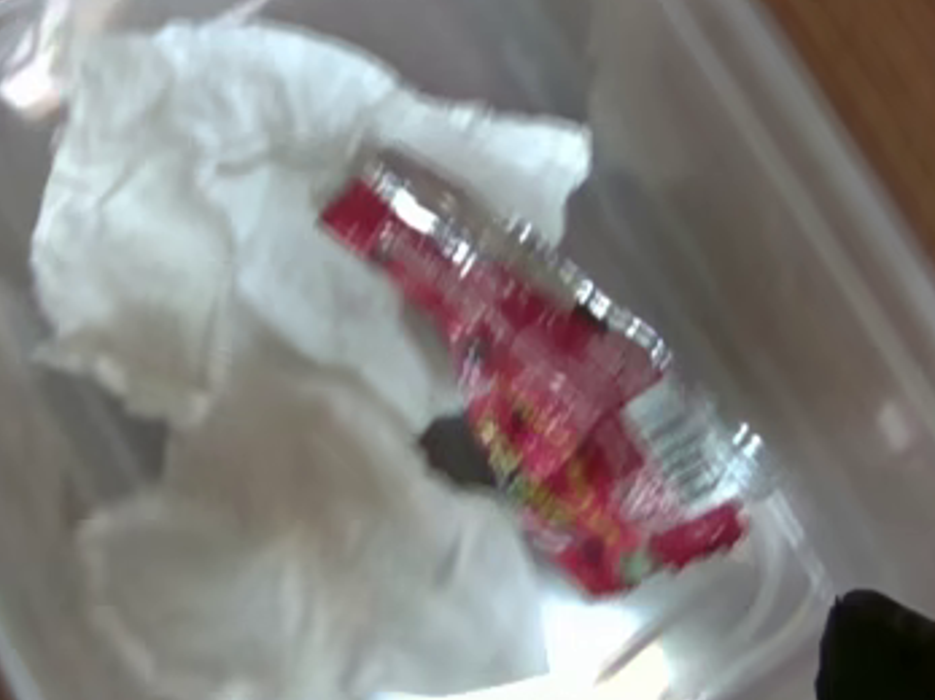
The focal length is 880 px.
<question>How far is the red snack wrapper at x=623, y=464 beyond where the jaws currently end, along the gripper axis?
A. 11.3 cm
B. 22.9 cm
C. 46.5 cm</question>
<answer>A</answer>
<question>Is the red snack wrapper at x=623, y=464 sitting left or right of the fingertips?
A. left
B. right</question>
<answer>B</answer>
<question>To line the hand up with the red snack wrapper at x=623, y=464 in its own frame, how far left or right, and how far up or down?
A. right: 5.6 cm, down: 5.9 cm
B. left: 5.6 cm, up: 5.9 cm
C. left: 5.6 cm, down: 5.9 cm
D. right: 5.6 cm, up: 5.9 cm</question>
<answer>A</answer>
